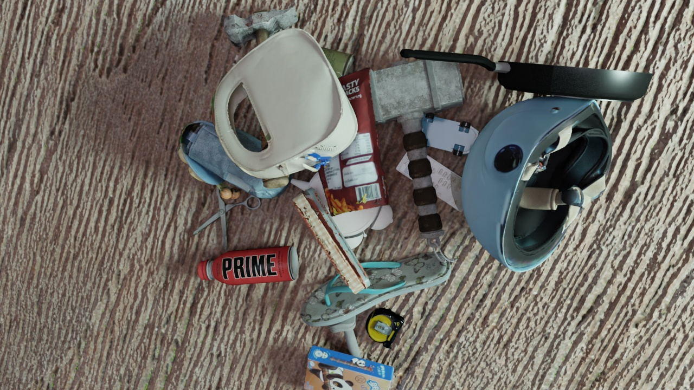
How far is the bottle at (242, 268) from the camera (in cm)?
89.2
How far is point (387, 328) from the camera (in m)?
0.87
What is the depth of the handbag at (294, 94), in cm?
73.5
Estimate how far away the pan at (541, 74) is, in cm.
70.3
